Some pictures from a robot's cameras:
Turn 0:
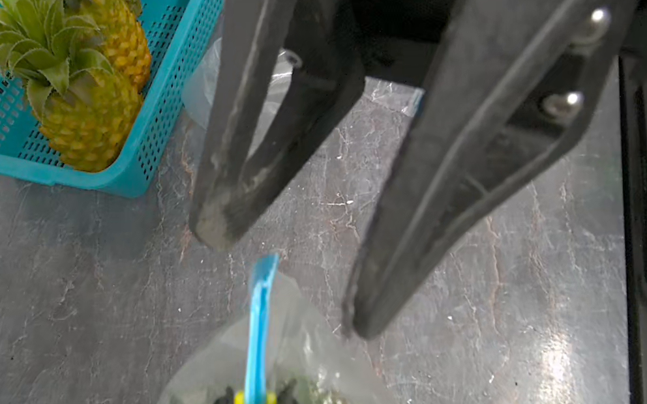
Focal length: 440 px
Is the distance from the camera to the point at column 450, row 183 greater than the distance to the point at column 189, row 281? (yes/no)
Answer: no
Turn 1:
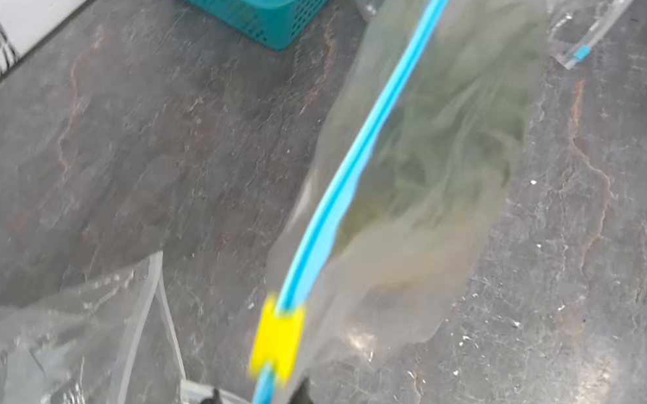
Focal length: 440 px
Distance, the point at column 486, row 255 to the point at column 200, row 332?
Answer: About 260 mm.
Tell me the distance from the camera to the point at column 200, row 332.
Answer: That's 381 mm.
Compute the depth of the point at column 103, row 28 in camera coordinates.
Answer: The depth is 509 mm.
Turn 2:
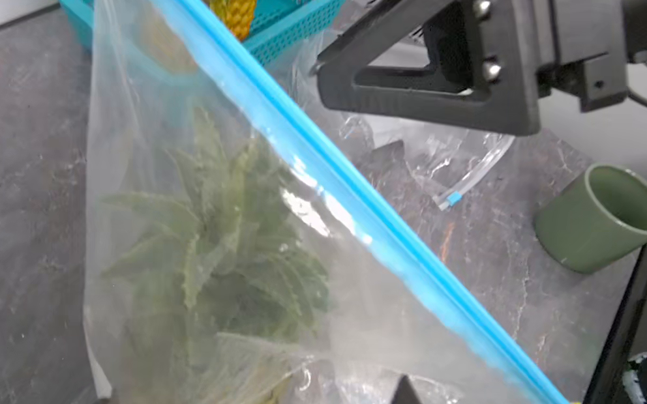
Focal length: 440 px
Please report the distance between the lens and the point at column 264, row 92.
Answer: Estimated at 112 mm.
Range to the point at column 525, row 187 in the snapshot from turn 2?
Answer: Close to 569 mm.
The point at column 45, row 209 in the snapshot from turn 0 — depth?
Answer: Its depth is about 443 mm.
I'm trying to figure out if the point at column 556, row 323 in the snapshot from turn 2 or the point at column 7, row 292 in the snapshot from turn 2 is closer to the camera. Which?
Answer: Looks like the point at column 7, row 292 in the snapshot from turn 2.
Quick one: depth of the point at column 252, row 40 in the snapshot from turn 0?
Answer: Depth: 92 mm.
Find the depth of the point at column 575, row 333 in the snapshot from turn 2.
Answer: Around 477 mm.
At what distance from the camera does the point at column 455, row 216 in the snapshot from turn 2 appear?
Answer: Roughly 514 mm.
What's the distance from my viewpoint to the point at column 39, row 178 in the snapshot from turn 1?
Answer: 429 mm from the camera.
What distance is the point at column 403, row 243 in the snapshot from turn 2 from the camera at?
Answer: The depth is 130 mm.
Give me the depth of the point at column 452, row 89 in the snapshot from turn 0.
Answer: Close to 76 mm.
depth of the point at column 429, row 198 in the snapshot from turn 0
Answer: The camera is 77 mm from the point at column 429, row 198 in the snapshot from turn 0.
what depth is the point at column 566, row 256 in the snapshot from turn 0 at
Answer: Depth: 419 mm.
